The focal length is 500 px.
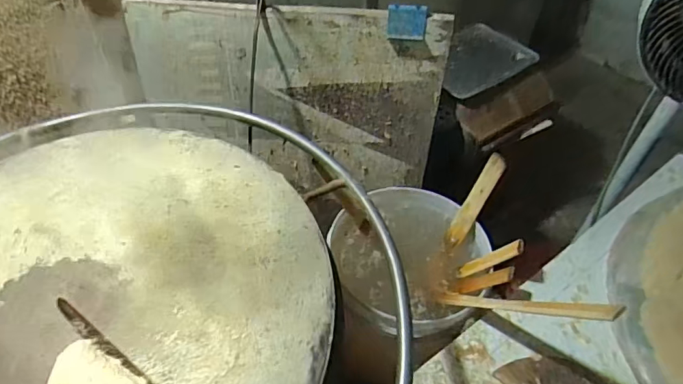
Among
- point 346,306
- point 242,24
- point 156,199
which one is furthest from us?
point 242,24

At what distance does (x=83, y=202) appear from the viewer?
0.687 meters

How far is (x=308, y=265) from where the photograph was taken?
0.631 metres

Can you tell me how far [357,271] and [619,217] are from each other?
50.3 centimetres

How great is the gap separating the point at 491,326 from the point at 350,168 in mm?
455

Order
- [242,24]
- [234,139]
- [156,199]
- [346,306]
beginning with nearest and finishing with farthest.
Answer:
1. [156,199]
2. [346,306]
3. [242,24]
4. [234,139]

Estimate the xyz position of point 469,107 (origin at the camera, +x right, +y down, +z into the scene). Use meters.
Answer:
(0.342, -0.230, 1.386)

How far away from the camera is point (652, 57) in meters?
0.913

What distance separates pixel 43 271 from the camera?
24.01 inches

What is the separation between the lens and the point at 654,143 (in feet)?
3.746

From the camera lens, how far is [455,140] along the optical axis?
127.4 cm

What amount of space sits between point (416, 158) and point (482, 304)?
37.3 centimetres

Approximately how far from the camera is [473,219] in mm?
919

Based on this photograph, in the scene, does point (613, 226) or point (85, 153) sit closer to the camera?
point (85, 153)

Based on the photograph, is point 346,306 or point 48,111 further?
point 48,111

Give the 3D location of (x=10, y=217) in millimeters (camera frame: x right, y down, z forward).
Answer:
(-467, 35, 663)

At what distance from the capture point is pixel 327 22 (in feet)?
2.958

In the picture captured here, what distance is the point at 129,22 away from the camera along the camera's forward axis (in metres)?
0.913

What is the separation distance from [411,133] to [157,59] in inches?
20.95

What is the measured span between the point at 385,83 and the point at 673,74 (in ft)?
1.630

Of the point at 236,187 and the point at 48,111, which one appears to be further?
the point at 48,111

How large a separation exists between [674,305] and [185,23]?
0.954 meters

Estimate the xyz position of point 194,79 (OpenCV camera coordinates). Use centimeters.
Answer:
(-29.9, -22.8, 98.7)
